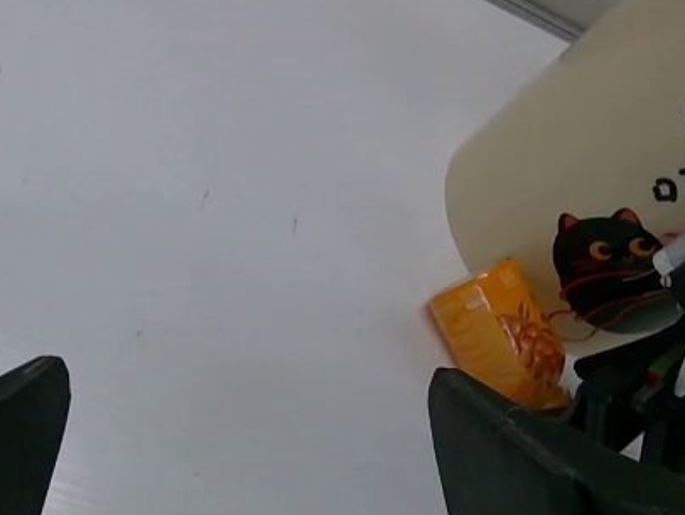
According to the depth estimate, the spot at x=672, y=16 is 14 in from the camera.
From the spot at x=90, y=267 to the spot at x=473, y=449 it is 12 in.
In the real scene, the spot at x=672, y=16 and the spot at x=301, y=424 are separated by 12 in, point to point.
